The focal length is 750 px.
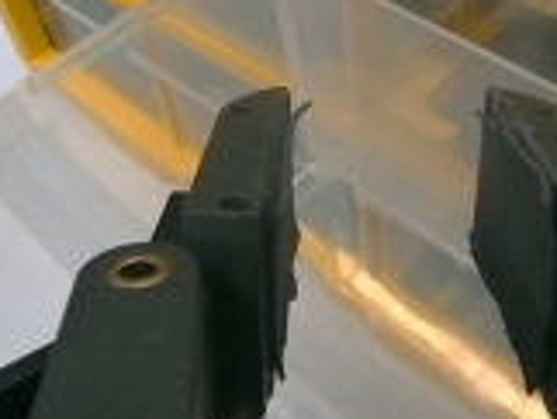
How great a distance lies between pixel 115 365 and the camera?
0.063 m

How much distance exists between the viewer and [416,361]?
0.991 feet

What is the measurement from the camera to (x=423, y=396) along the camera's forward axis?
11.89 inches

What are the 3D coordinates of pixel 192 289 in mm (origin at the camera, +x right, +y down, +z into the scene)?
(-8, 7, 71)

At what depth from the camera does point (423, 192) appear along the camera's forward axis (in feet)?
0.599

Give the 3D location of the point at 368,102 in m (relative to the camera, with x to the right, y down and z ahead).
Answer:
(0.021, -0.025, 0.175)

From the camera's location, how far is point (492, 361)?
0.925 feet

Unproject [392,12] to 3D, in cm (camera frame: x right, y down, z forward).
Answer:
(2.3, -4.0, 14.8)

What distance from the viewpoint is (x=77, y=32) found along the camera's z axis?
15.34 inches

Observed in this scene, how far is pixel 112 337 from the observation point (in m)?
0.065

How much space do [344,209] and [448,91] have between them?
0.140m

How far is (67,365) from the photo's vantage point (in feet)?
0.206

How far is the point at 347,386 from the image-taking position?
0.310m
